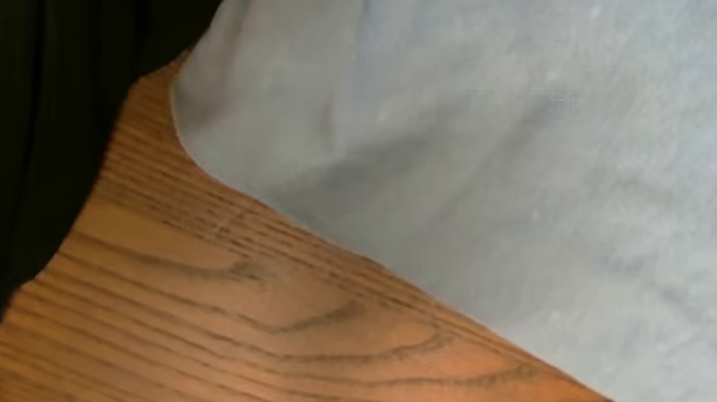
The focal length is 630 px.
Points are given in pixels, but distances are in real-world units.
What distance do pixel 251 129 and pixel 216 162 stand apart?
1.6cm

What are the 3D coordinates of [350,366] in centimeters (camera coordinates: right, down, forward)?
(-0.3, 5.7, 21.8)

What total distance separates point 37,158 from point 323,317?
0.102 m

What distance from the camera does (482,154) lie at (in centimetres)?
19.1

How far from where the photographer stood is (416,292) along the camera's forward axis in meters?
0.207

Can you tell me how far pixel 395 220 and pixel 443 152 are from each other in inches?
1.04

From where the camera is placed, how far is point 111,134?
19.6 cm

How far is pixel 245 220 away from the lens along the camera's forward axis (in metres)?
0.203

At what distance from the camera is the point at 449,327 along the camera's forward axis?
21.0cm

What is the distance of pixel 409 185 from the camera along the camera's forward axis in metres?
0.196

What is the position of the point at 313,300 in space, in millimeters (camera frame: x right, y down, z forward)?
(-15, 33, 211)

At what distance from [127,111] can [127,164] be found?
0.67 inches

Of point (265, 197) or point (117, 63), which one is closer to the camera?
point (117, 63)

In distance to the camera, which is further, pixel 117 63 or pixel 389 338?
pixel 389 338

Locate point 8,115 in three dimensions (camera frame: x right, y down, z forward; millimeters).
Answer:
(-101, -25, 181)

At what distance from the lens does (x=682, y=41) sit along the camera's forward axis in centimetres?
17.6

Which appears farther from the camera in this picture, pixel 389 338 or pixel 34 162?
pixel 389 338

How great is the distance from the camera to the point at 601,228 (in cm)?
19.5

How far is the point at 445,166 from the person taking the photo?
7.59 inches

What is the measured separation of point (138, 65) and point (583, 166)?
134 mm

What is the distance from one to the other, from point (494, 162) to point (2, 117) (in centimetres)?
14.5
